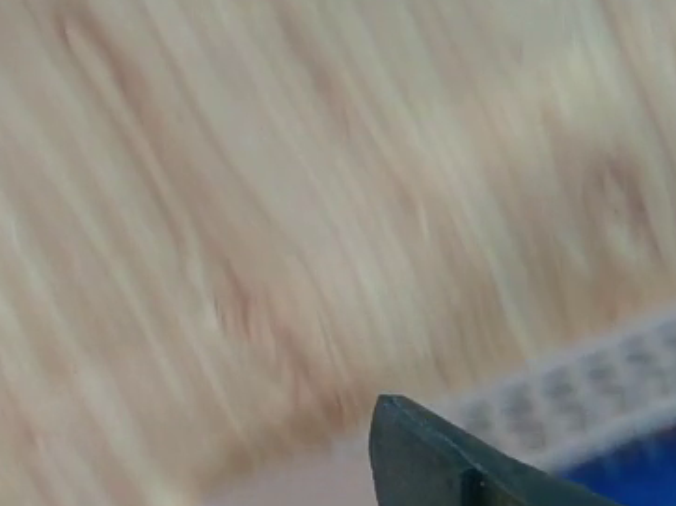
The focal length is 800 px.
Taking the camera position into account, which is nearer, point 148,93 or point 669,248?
point 148,93

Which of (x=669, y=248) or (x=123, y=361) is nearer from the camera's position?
(x=123, y=361)

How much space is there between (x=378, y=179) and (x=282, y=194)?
1.79 inches

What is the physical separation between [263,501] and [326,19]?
0.667 ft

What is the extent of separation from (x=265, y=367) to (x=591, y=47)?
21.5 centimetres

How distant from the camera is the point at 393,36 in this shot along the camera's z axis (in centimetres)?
36.6

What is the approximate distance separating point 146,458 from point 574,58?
268 mm

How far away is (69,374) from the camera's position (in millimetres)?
307

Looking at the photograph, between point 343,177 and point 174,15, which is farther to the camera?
point 343,177

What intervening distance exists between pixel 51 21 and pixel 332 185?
5.30 inches

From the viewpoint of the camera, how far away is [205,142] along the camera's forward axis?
33.1cm

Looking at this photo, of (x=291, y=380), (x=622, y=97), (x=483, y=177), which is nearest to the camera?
(x=291, y=380)

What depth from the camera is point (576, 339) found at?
1.331 ft

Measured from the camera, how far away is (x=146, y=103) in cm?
32.1

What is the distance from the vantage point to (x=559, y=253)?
1.317 ft

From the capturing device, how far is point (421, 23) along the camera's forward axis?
37.2 centimetres

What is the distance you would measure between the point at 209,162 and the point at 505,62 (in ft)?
0.48

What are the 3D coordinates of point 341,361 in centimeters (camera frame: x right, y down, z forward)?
(0.1, 4.8, 35.6)

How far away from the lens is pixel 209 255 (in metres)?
0.33

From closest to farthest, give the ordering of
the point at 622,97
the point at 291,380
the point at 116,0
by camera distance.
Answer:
the point at 116,0 → the point at 291,380 → the point at 622,97

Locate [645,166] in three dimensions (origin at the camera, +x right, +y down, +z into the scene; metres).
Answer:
(0.143, -0.040, 0.421)

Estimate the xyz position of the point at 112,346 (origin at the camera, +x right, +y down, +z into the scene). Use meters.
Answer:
(-0.091, 0.038, 0.314)

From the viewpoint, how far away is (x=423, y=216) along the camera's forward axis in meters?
0.37
